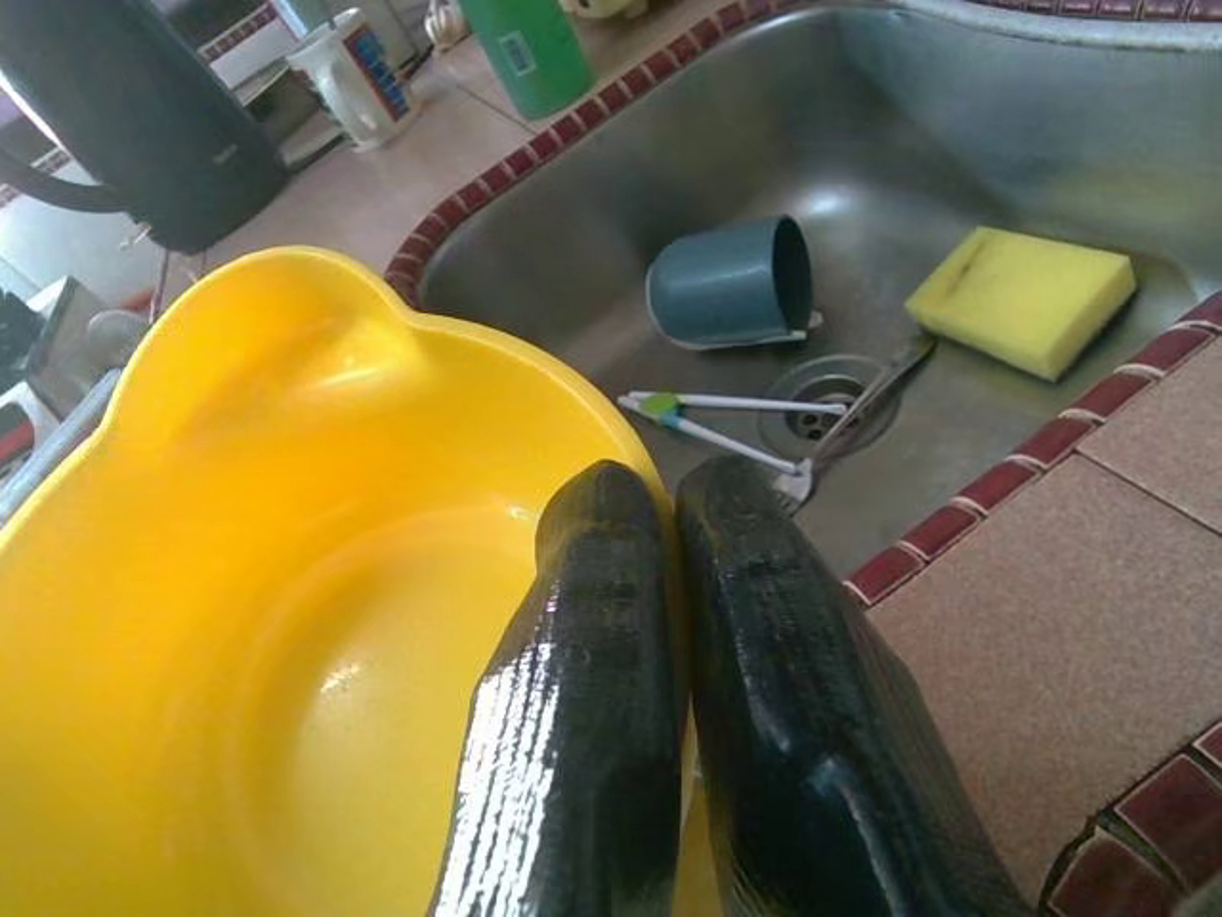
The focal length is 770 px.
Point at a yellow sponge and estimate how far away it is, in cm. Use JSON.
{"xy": [1016, 297], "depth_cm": 40.5}
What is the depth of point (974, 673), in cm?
16.8
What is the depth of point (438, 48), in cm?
72.4
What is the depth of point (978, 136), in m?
0.42
